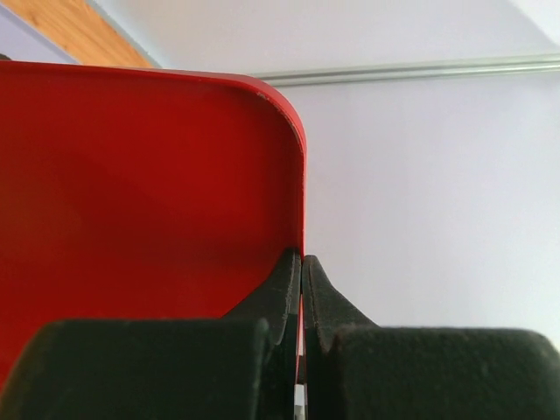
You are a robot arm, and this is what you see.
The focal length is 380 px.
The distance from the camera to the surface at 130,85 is 0.122 meters.
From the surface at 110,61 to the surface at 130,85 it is 0.641 meters.
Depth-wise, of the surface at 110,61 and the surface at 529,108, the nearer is the surface at 110,61.
